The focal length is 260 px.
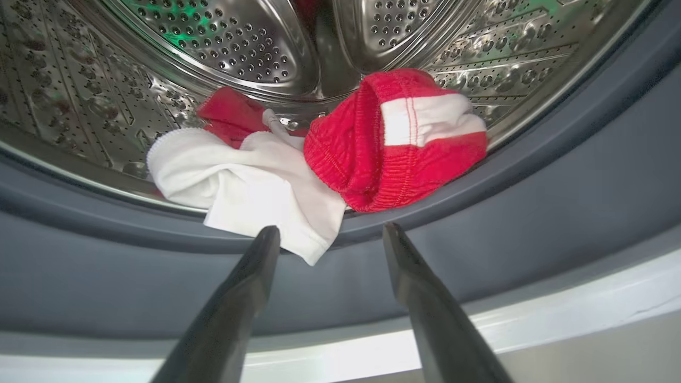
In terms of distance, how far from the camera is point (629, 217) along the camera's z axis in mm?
101

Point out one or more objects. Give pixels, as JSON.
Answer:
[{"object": "perforated steel drum", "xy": [239, 42]}, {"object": "clothes", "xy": [297, 176]}, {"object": "red garment", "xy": [361, 164]}, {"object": "white garment", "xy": [249, 180]}, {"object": "grey rubber ring", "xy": [532, 212]}]

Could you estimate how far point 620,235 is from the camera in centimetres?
10.1
